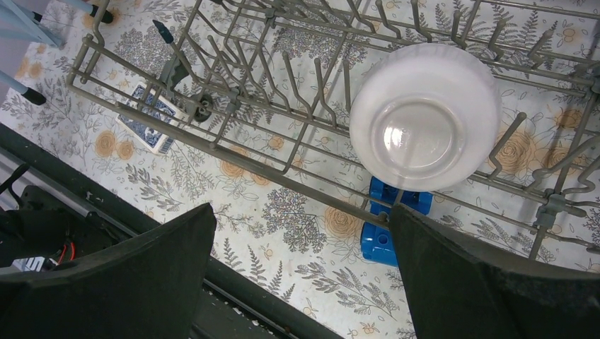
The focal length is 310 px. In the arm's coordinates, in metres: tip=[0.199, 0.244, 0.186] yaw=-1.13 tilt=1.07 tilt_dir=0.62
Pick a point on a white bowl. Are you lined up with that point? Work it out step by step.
White bowl: pixel (428, 106)
Spot straight below the gripper: (357, 217)
Gap right in the image ≈ 0.066 m
Gap up in the image ≈ 0.066 m
Image right, in the arm's axes = (cos(yaw), sin(yaw)) = (cos(-1.13), sin(-1.13)) = (0.427, -0.904)
Image up, in the arm's axes = (-sin(yaw), cos(yaw)) = (0.904, 0.427)
Move = gap right × image right + gap up × image up = 0.066 × (0.427, -0.904) + 0.066 × (0.904, 0.427) = (0.088, -0.031) m
New position = tip + move = (0.199, 0.244) + (0.088, -0.031) = (0.287, 0.213) m
Distance to move = √(0.088² + (-0.031)²) = 0.093 m
Lined up (within 0.02 m)? 0.093 ≥ 0.02, so no
